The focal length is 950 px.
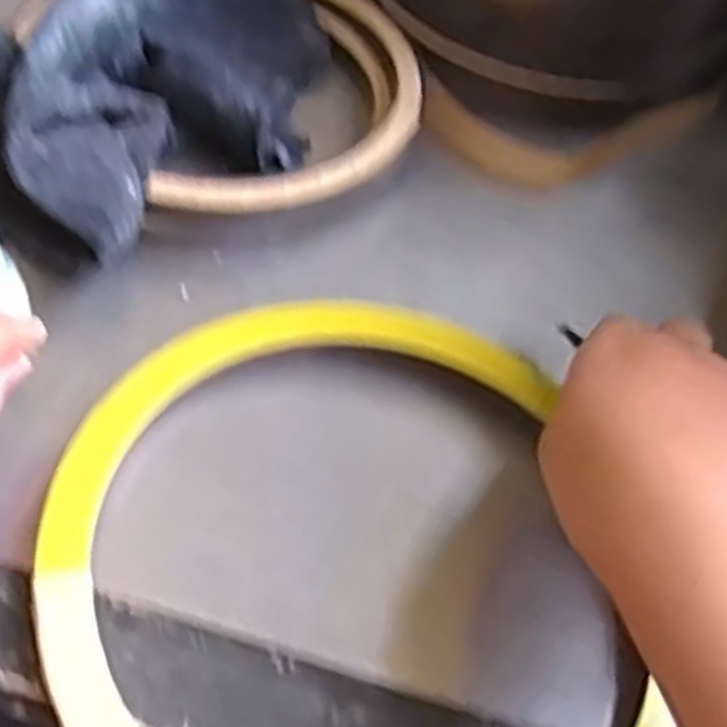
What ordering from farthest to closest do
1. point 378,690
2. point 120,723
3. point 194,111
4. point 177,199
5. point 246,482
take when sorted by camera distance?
point 194,111 → point 177,199 → point 246,482 → point 378,690 → point 120,723

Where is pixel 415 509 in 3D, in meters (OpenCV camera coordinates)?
(0.019, 0.056, 0.387)

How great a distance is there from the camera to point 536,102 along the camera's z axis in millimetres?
544

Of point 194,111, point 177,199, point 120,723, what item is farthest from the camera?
point 194,111

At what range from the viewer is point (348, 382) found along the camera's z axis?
0.415 m

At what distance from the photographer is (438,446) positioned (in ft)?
1.317

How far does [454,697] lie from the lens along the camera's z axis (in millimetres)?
343

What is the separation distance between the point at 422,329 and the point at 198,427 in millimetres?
104

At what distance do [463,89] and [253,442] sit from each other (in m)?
0.261

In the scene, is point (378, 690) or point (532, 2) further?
point (532, 2)

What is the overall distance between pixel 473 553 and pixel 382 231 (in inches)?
6.74

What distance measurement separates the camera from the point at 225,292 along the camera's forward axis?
0.436m

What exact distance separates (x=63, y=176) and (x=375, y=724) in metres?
0.241

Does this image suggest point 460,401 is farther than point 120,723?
Yes

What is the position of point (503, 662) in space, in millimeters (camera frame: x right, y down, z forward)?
(47, 102, 353)

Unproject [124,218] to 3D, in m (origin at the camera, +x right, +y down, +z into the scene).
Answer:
(-0.103, -0.062, 0.400)

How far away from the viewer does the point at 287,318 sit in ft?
1.310

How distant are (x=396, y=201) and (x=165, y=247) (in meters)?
0.127

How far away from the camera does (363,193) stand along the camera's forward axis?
491 mm

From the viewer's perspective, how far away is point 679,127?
56.1cm

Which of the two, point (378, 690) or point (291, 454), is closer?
point (378, 690)

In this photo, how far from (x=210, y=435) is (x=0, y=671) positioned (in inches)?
4.73

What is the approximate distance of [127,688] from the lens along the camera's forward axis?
318 mm
